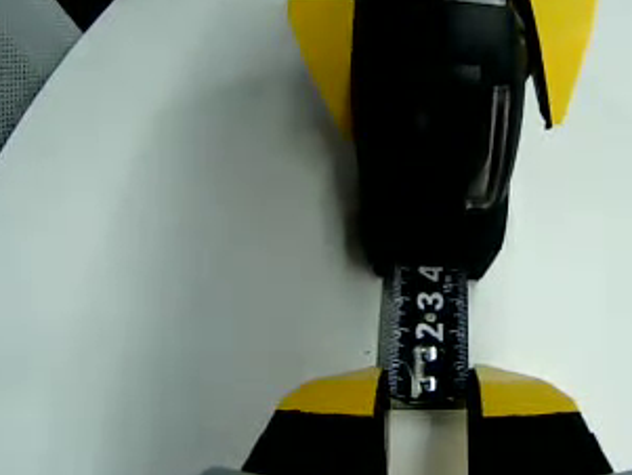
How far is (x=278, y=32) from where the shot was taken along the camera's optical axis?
234mm

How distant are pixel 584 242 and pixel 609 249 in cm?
1.0

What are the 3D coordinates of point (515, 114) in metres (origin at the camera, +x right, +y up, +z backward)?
(0.047, 0.029, -0.096)

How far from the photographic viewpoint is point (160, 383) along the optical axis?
145 mm

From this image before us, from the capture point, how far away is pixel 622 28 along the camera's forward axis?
0.640ft

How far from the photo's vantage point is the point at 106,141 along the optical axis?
21.2 cm

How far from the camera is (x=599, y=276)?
13.3cm

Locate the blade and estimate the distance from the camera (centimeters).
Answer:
[427,322], 12.5 centimeters

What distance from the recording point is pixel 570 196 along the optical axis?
150 millimetres

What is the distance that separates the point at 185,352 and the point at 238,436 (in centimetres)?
3.5

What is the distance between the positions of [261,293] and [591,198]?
129 mm

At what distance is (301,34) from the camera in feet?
0.399

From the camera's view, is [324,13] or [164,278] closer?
[324,13]

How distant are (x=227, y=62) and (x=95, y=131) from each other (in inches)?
3.27

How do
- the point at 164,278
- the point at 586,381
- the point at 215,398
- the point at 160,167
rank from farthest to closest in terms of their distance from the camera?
the point at 160,167, the point at 164,278, the point at 215,398, the point at 586,381

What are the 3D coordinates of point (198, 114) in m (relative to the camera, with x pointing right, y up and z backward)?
(-0.060, 0.057, -0.209)

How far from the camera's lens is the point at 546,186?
15.5cm

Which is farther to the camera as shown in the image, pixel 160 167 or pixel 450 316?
pixel 160 167
